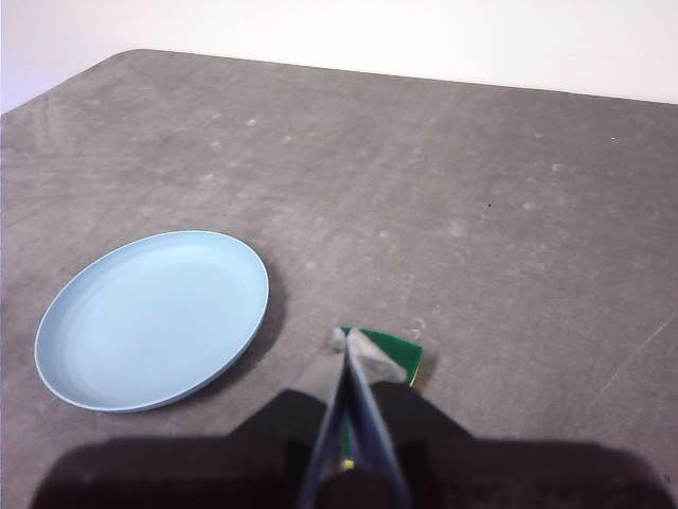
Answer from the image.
Question: Depth-wise, the spot at (462, 264) or the spot at (367, 429): which comes first?
Answer: The spot at (367, 429) is nearer.

Question: Depth-wise, the spot at (299, 25) or the spot at (644, 311): which comes first?
Answer: The spot at (644, 311) is nearer.

Question: Depth-wise, the plate @ (153, 317) or the spot at (316, 382): which comes first?
Answer: The spot at (316, 382) is nearer.

Question: Depth-wise, the spot at (576, 140) or the spot at (324, 321): which comes first?
Answer: The spot at (324, 321) is nearer.

Question: dist the plate @ (153, 317) to the spot at (576, 140)?
Answer: Estimated: 0.526 metres.

Question: Taking depth into account, what's the distance between the spot at (316, 382) and the spot at (462, 264)?
Answer: About 0.379 metres.

